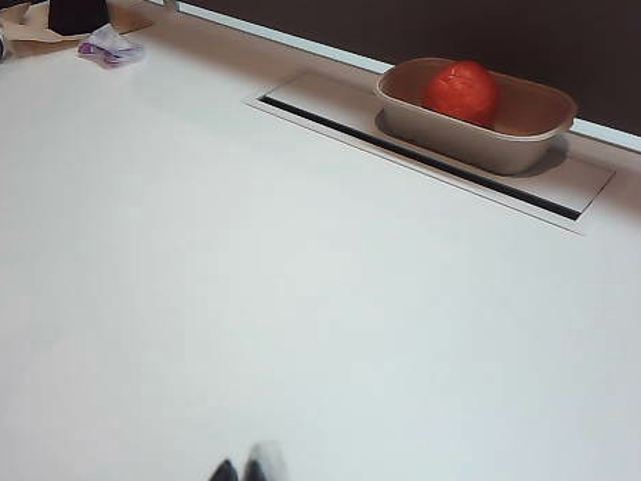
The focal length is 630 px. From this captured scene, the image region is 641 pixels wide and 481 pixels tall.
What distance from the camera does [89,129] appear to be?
2.208 feet

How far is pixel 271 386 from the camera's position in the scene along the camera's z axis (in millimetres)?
403

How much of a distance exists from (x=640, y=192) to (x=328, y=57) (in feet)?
1.360

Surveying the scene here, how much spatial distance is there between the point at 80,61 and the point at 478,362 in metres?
0.658

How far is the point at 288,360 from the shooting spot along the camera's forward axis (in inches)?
16.56

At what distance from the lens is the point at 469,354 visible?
42.2 cm

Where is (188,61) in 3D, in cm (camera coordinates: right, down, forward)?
(-17.1, -23.3, 80.9)

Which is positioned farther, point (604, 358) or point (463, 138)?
point (463, 138)

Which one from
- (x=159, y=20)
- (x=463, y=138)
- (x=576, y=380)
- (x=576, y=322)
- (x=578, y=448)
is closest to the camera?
(x=578, y=448)

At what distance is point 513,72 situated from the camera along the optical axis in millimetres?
641

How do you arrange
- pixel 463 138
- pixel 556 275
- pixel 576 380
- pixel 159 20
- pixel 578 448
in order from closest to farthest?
1. pixel 578 448
2. pixel 576 380
3. pixel 556 275
4. pixel 463 138
5. pixel 159 20

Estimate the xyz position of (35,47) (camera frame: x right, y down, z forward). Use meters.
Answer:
(-0.392, -0.265, 0.852)

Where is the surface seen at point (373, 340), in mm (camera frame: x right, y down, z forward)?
(36, 69, 433)

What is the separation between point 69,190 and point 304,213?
0.224 meters

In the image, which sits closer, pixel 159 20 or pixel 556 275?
pixel 556 275

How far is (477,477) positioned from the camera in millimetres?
355

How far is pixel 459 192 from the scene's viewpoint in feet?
1.865

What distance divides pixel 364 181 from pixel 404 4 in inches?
8.94

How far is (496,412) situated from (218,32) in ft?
2.252

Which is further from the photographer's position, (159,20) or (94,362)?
(159,20)

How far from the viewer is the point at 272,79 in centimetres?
76.2

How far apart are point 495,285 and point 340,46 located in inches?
16.38

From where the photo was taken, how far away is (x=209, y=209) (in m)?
0.555
